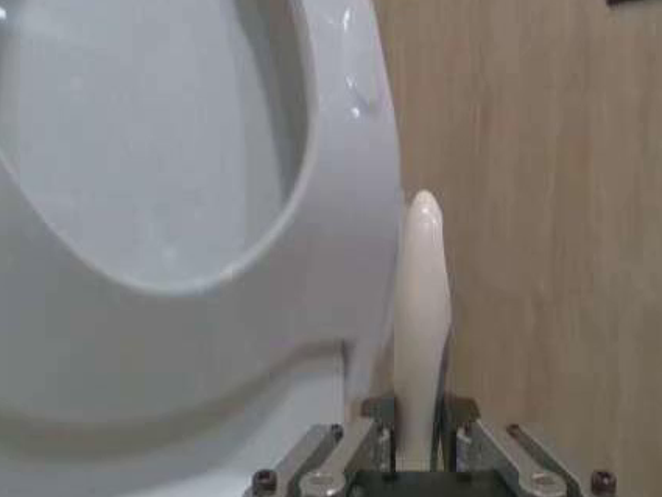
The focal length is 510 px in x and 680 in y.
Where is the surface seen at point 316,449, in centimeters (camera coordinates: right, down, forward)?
(-0.4, 4.3, 14.6)

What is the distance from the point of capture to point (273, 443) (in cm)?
38.6

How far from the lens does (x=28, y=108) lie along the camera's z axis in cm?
32.0

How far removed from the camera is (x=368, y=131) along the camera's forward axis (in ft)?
1.275

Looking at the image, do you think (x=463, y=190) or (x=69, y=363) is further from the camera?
(x=463, y=190)

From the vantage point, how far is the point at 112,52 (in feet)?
1.192

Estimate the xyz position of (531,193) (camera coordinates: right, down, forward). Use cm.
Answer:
(27.8, -5.8, 67.2)

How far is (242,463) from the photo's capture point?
0.374 metres

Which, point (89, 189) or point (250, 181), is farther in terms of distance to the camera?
point (250, 181)

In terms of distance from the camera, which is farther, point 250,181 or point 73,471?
point 250,181

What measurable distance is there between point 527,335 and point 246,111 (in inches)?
17.98

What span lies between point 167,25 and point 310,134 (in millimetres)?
125

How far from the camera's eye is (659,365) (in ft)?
1.757

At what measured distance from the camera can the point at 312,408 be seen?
0.401m

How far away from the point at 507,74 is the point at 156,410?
0.593 metres

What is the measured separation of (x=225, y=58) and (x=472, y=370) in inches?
19.89

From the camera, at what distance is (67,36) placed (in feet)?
1.130

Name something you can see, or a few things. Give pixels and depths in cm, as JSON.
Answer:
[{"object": "toilet brush", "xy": [424, 295], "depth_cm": 17.5}]
